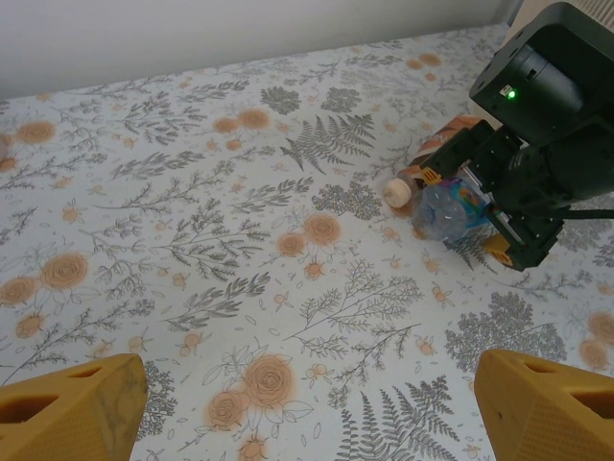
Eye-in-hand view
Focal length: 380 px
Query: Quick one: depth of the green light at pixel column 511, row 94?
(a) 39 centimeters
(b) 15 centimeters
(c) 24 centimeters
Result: (c)
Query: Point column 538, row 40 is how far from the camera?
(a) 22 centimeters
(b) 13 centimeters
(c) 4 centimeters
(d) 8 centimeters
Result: (a)
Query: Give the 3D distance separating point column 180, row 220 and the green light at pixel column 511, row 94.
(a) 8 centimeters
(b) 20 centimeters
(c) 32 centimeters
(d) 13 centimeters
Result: (c)
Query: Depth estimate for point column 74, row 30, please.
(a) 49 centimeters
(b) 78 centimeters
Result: (a)
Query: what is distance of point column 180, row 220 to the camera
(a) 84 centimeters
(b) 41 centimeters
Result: (b)
